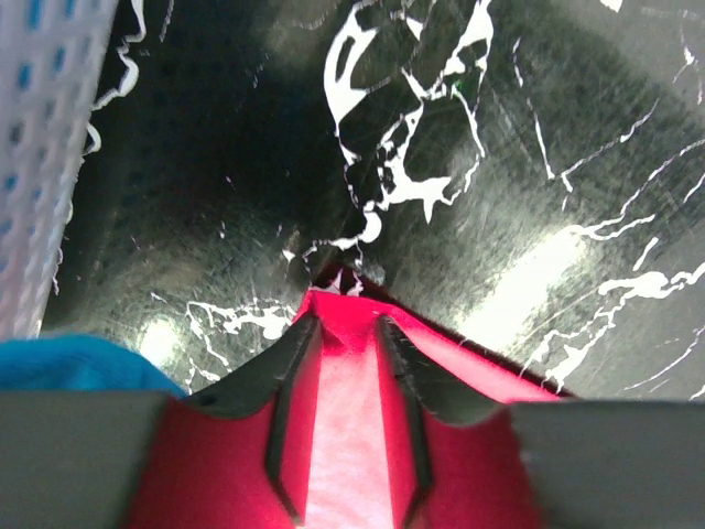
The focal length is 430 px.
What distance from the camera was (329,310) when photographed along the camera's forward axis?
0.486 ft

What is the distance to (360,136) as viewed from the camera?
12.1cm

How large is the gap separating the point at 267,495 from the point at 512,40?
0.373 feet

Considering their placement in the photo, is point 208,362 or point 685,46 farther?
point 208,362

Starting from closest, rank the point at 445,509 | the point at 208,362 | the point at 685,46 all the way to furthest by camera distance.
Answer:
1. the point at 445,509
2. the point at 685,46
3. the point at 208,362

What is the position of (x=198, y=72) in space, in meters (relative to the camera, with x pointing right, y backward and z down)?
(-0.042, -0.115, -0.053)

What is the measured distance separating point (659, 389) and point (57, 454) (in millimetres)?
192

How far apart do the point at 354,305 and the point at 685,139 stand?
10.7cm

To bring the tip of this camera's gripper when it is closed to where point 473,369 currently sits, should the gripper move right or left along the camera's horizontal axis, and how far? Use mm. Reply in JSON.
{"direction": "right", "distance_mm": 46}

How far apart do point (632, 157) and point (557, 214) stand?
0.080ft

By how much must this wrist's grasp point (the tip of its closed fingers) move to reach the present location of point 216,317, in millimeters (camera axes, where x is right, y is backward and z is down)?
(-48, -7, -1)

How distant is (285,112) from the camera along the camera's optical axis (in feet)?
0.389

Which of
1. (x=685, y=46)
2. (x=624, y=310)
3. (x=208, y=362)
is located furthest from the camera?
(x=208, y=362)

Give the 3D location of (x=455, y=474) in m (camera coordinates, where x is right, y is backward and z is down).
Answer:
(0.012, -0.052, 0.025)

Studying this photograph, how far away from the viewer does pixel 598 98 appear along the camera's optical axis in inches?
4.42

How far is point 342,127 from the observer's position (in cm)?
12.0

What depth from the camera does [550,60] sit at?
0.356 feet

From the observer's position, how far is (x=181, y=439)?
0.126 feet

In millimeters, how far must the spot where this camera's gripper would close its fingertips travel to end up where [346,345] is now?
9

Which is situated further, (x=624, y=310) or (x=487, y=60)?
(x=624, y=310)

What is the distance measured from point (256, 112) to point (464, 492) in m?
0.106

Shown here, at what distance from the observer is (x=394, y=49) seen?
10.9 centimetres

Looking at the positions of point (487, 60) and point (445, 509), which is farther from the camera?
point (487, 60)

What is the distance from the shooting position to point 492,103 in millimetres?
114

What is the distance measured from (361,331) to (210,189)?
0.223ft

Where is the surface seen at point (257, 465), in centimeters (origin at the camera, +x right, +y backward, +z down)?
(-1.2, -5.4, 2.5)

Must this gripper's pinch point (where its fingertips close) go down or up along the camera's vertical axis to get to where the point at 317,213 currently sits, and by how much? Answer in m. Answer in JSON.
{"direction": "up", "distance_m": 0.036}
